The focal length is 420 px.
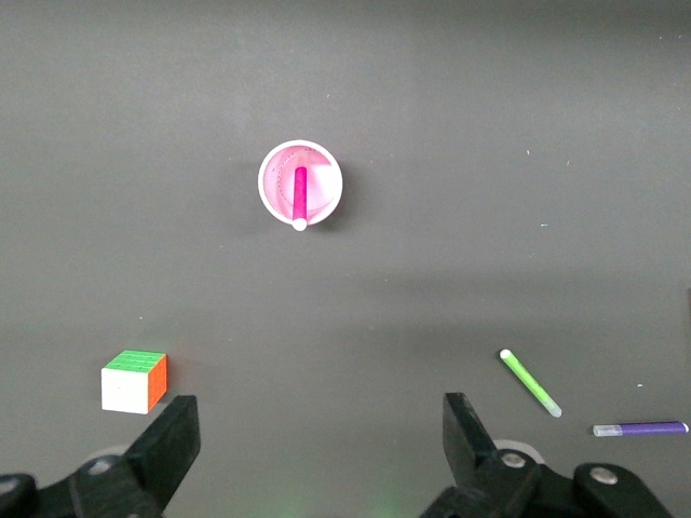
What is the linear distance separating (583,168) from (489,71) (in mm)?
175

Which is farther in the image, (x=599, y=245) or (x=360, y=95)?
(x=599, y=245)

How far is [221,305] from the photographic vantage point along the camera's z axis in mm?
581

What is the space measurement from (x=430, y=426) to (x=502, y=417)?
108 millimetres

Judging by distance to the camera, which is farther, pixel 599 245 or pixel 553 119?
pixel 599 245

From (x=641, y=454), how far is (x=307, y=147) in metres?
0.668

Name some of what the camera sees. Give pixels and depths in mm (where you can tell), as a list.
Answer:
- cup [324,171]
- colour cube [135,380]: 541 mm

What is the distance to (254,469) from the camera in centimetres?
64.0

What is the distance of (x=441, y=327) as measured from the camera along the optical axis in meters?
0.586

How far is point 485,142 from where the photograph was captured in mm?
531

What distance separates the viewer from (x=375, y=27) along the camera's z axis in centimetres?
50.2

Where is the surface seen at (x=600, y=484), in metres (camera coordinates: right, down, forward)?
(0.056, 0.049, 0.093)

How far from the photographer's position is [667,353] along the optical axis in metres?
0.595

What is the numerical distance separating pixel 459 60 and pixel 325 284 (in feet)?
1.082

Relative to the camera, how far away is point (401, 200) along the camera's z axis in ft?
1.796

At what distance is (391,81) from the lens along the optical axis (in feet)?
1.691

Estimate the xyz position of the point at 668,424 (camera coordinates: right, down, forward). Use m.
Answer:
(0.473, 0.238, 0.614)
